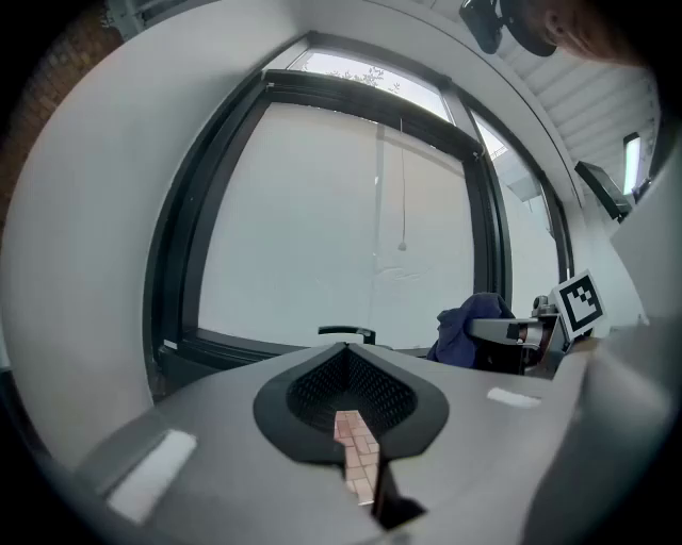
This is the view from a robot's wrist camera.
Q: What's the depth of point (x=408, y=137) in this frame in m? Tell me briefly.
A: Estimated at 0.471 m.
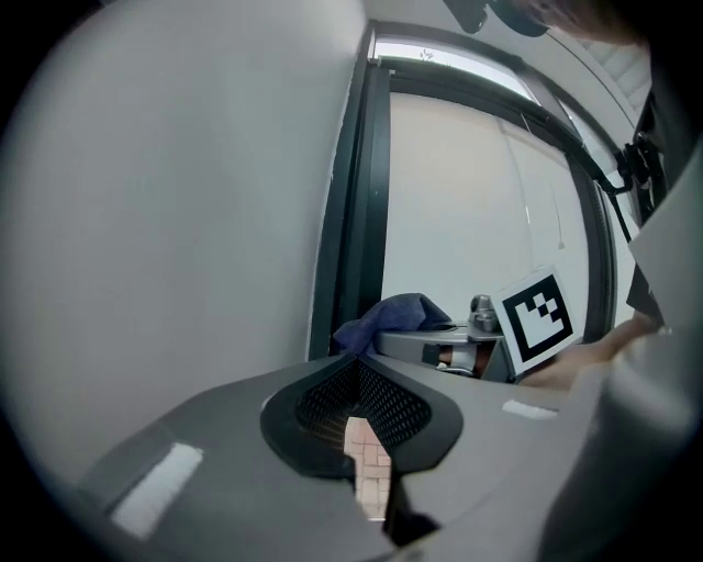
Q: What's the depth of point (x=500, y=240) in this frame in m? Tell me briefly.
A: Estimated at 0.320 m.
